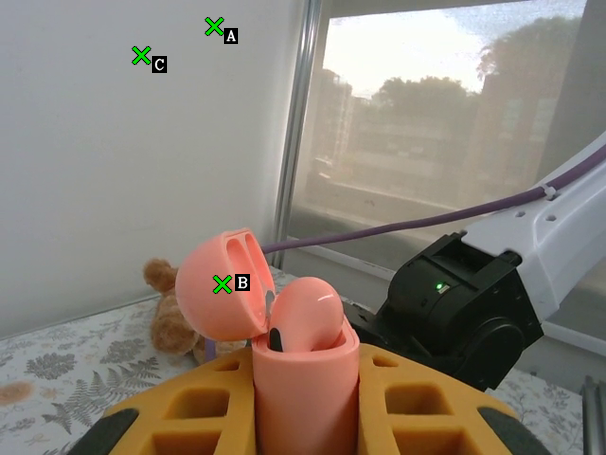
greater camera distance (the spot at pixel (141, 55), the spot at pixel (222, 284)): The spot at pixel (141, 55)
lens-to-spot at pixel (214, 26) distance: 75.8 centimetres
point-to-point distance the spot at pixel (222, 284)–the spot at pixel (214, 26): 82.6 centimetres
